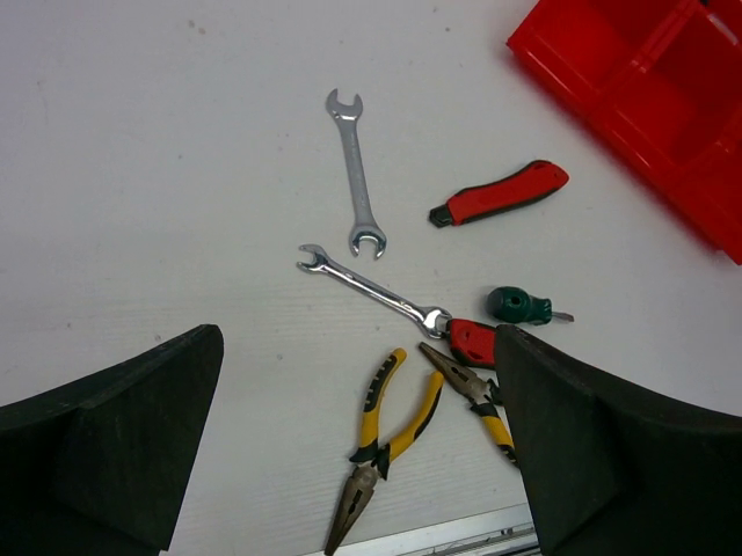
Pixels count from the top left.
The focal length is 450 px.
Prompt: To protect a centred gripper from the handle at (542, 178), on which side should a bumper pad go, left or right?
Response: right

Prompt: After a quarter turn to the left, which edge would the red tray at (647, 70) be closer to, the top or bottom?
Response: top

